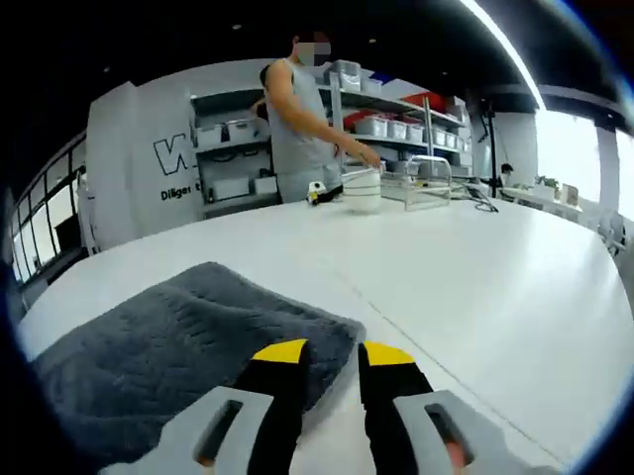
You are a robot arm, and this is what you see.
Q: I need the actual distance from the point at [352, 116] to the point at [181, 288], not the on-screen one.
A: roughly 121.0 in
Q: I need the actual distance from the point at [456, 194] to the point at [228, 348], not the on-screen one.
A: roughly 38.6 in
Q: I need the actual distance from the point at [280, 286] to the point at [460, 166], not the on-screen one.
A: roughly 180.1 in
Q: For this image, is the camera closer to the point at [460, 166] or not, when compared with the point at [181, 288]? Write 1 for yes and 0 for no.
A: 0
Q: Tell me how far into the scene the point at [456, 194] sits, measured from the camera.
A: roughly 31.5 in
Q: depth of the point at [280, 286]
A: roughly 10.8 in
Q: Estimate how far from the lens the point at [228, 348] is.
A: roughly 6.2 in
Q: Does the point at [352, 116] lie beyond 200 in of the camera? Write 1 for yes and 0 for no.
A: 0
